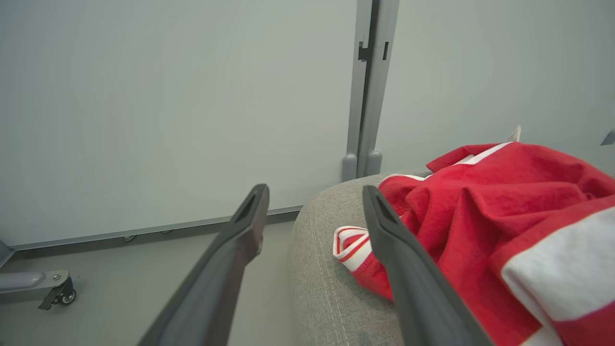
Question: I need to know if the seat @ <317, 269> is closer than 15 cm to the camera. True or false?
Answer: False

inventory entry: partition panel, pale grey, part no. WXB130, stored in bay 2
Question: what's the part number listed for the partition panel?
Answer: the part number listed is WXB130.

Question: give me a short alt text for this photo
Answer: gripper reaching for crumpled red and white clothing

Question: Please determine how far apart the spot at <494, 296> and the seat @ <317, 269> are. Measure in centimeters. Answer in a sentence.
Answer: It comes to 16.5 cm.

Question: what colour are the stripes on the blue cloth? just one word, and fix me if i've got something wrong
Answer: white (the cloth is red)

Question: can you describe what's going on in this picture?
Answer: a gripper with two dark fingers is reaching toward a red and white garment crumpled on a rounded grey upholstered surface. behind it are plain pale panels with a metal post between them, and a caster wheel shows on the floor at the left.

